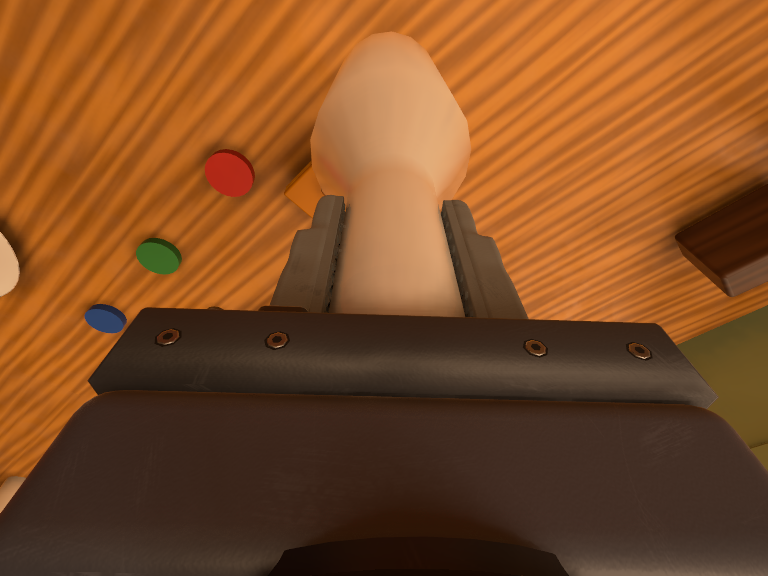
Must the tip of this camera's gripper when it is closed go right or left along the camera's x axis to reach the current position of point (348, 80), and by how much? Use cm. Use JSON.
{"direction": "left", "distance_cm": 2.1}

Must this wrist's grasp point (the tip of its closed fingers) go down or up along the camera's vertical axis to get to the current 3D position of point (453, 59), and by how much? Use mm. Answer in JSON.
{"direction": "up", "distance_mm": 210}

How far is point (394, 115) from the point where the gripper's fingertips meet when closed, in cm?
4.9

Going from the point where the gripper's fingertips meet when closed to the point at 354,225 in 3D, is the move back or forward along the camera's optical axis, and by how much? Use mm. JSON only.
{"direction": "back", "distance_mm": 36}

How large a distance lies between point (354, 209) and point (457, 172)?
0.085 metres

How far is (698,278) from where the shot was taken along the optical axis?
1.967 ft

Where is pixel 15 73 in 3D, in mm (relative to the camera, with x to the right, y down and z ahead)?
(-383, -223, 389)

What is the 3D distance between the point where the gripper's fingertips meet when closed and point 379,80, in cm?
7.2

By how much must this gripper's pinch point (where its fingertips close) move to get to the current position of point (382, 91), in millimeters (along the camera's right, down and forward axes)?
(-4, -63, 15)

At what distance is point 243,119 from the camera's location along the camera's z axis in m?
0.424

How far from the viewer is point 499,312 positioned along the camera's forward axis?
0.327 feet

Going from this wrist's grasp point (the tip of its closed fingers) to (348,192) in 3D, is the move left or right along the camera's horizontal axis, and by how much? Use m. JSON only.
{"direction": "left", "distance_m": 0.019}

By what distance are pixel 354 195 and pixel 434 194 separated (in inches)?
1.29

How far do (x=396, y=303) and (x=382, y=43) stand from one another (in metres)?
0.234

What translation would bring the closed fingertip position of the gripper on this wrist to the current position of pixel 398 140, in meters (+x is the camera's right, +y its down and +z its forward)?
(0.003, -0.035, 0.003)

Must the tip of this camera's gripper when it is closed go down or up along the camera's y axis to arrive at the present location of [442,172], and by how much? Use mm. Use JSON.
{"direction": "up", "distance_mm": 25}

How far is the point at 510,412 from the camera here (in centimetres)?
6.1

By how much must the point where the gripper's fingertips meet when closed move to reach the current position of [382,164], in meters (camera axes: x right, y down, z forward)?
(-0.004, -0.021, -0.008)

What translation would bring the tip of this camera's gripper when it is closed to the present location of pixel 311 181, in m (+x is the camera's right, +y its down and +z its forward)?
(-0.088, -0.094, 0.274)

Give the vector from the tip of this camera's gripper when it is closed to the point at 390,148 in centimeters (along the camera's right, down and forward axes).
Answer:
(-0.1, -3.1, 0.1)
